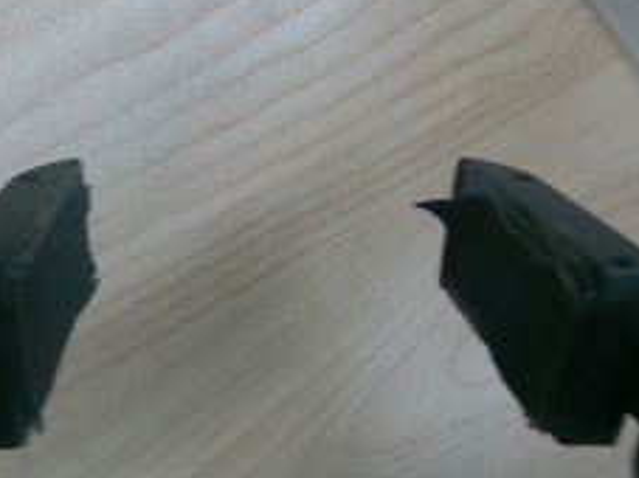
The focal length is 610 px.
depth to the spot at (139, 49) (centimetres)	15.2
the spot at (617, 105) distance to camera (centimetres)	17.1
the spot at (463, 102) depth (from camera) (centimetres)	16.4
